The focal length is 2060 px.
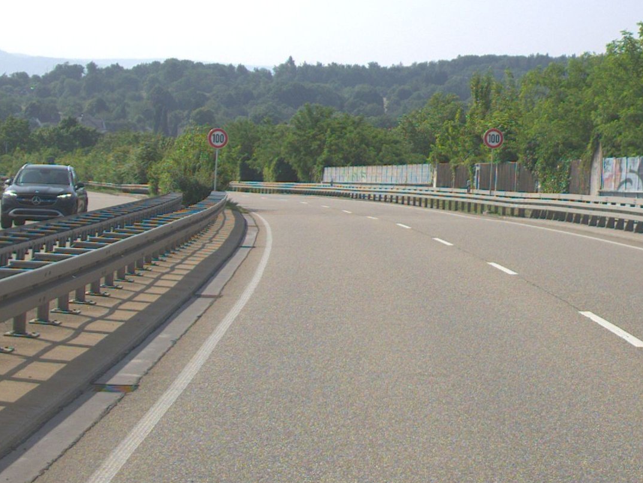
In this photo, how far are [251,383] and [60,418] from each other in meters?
2.49

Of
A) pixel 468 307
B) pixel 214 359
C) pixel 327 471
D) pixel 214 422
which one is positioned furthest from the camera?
pixel 468 307

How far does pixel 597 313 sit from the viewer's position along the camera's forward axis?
2137 cm

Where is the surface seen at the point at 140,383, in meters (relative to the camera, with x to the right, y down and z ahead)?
(-1.27, 0.99, 14.49)

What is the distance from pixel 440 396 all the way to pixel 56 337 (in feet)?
14.1

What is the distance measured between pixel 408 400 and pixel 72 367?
106 inches

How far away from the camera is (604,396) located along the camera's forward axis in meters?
13.9

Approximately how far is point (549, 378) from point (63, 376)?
3.56 m

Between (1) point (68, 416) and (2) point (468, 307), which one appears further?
(2) point (468, 307)

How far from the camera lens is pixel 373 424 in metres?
12.4

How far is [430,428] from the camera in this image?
12.2 metres

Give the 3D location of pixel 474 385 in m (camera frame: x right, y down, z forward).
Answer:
(1.09, 1.01, 14.58)

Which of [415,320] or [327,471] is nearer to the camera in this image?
[327,471]

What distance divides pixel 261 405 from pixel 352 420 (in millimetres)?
949

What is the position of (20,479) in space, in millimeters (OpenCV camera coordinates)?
(-1457, 1142, 10064)

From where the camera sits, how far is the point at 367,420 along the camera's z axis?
12481mm

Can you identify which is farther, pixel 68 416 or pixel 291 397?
pixel 291 397

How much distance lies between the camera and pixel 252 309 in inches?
864

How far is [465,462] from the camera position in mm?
10800

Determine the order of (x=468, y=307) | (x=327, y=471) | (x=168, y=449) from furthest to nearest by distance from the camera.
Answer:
1. (x=468, y=307)
2. (x=168, y=449)
3. (x=327, y=471)

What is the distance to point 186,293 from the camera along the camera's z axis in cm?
2325

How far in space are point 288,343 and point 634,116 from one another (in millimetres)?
50231

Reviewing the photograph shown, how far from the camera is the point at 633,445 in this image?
11.5 meters
